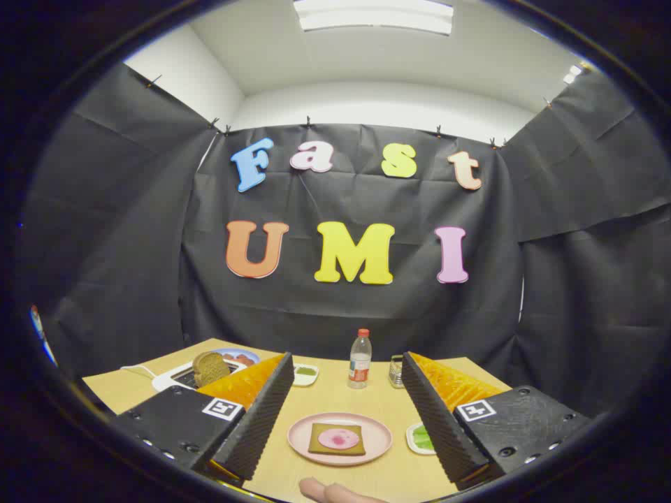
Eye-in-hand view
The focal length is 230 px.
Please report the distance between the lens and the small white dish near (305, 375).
63 centimetres
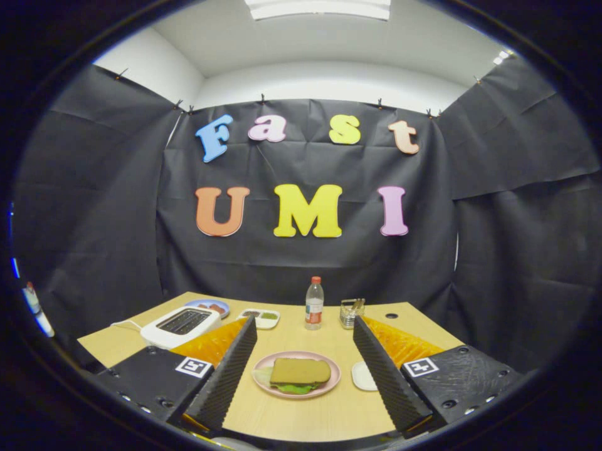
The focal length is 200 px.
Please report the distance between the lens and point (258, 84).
113 centimetres
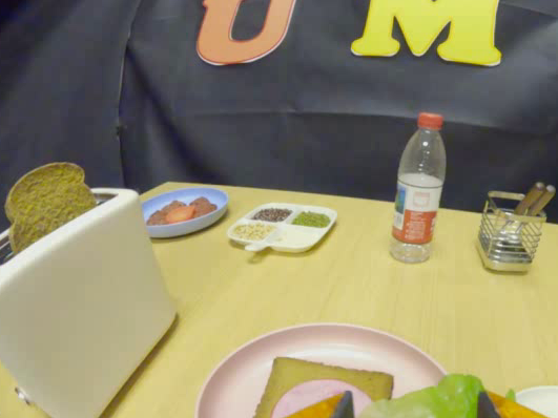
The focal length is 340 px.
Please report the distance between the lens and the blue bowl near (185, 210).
64 centimetres
